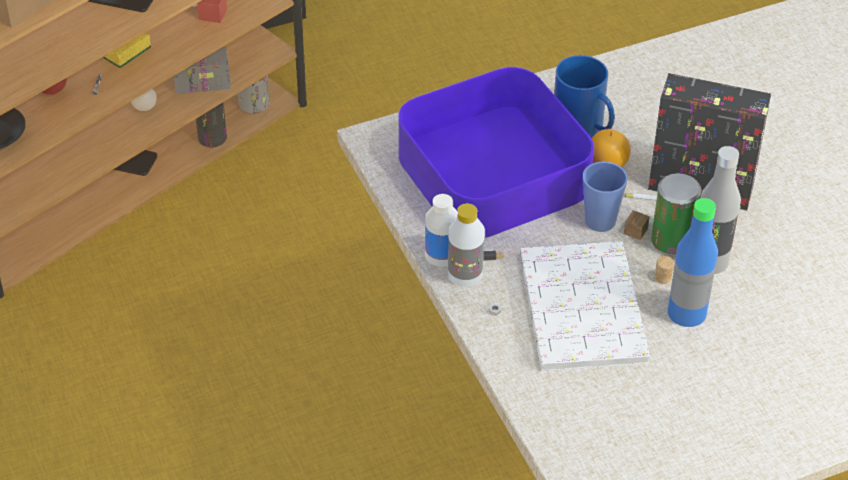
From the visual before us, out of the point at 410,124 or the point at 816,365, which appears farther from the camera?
the point at 410,124

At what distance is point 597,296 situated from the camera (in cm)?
275.6

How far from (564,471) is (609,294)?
33.3cm

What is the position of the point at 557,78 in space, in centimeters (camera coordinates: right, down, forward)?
(21.9, -26.5, 296.1)

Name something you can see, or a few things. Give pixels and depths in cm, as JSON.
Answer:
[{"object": "bottle", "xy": [466, 247], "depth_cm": 272.8}, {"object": "book", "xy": [583, 306], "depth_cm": 274.2}]

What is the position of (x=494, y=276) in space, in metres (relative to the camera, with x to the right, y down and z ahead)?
(0.110, 0.057, 2.807)

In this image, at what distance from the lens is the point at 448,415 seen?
358.2cm

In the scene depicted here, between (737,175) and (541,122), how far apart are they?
1.190 ft

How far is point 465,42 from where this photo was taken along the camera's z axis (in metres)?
4.375

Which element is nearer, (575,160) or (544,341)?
(544,341)

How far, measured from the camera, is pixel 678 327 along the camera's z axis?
2736 millimetres

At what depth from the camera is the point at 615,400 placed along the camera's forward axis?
2638 mm

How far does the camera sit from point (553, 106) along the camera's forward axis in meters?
2.979

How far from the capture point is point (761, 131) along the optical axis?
2.784 m

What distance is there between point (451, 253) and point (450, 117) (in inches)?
14.01

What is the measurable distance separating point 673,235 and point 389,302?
1.096 m

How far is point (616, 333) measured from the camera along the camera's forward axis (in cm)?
270.5

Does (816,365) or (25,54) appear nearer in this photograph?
(816,365)
